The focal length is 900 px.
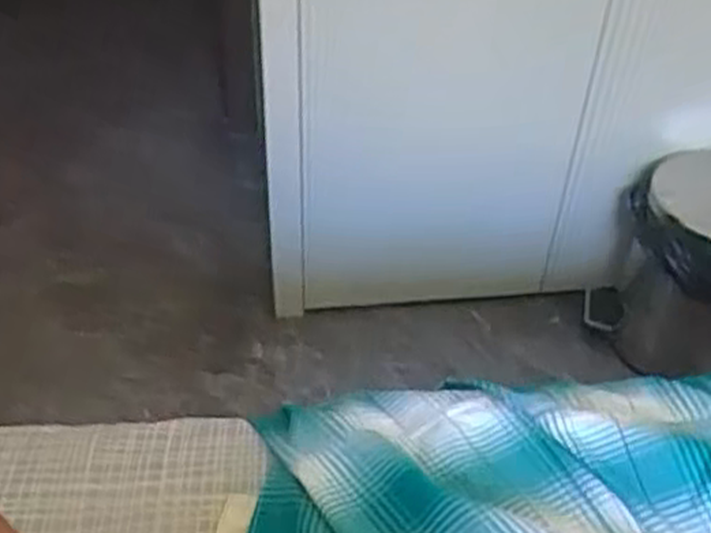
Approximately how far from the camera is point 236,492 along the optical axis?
71.2 cm

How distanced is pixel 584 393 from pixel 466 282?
0.77m

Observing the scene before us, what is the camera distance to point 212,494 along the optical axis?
2.336 feet

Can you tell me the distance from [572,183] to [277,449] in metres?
0.77

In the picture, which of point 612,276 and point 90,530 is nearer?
point 90,530

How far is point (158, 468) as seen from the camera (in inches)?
28.73

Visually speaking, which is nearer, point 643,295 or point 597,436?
point 597,436

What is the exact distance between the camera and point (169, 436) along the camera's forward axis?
0.75 metres

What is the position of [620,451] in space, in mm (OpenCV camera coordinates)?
(218, 153, 731)

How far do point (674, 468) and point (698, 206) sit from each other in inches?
27.74

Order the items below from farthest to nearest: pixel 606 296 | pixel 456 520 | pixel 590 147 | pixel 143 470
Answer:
pixel 606 296, pixel 590 147, pixel 143 470, pixel 456 520

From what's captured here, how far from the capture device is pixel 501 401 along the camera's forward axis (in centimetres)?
77.2

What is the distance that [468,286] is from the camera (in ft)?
5.06

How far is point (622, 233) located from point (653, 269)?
0.343 ft

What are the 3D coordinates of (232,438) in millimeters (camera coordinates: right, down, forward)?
(-103, 144, 753)

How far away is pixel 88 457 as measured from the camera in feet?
2.37

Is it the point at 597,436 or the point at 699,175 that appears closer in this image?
the point at 597,436

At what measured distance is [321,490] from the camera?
704mm

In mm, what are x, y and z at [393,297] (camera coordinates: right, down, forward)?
(65, 53, 1520)

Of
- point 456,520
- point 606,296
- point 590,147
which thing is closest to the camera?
point 456,520

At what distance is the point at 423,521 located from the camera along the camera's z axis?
659 mm

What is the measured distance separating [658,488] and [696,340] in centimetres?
72.7

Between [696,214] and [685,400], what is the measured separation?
58.4cm
